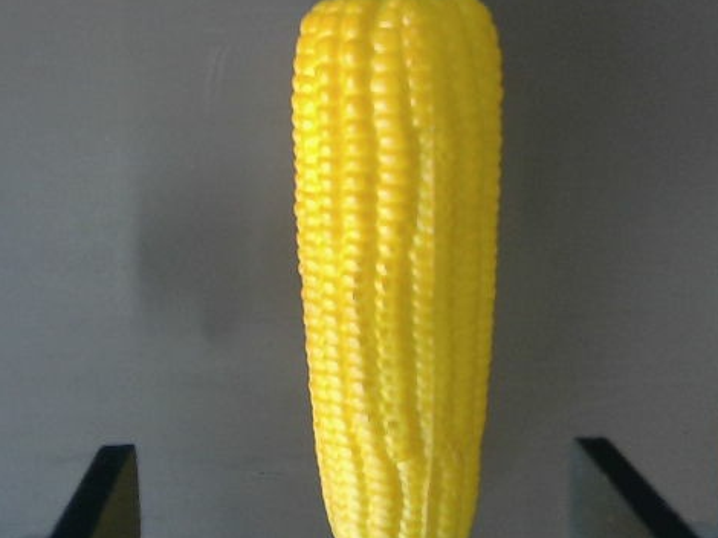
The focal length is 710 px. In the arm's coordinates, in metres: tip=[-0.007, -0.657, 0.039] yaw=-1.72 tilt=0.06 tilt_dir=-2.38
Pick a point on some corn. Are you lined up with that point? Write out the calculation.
Corn: at (396, 86)
Going straight down, the gripper lands at: (339, 424)
Error right in the picture ≈ 0.013 m
Error up in the picture ≈ 0.083 m
Picture right, in the arm's axes = (cos(yaw), sin(yaw)) = (cos(-1.72), sin(-1.72)) = (-0.149, -0.989)
Picture up, in the arm's axes = (-sin(yaw), cos(yaw)) = (0.989, -0.149)
Move = error right · picture right + error up · picture up = 0.013 · (-0.149, -0.989) + 0.083 · (0.989, -0.149) = (0.080, -0.025) m
Target = tip + move = (-0.007, -0.657) + (0.080, -0.025) = (0.073, -0.682) m
Length of the move = √(0.080² + (-0.025)²) = 0.084 m
Lined up (within 0.02 m)? 0.084 ≥ 0.02, so no
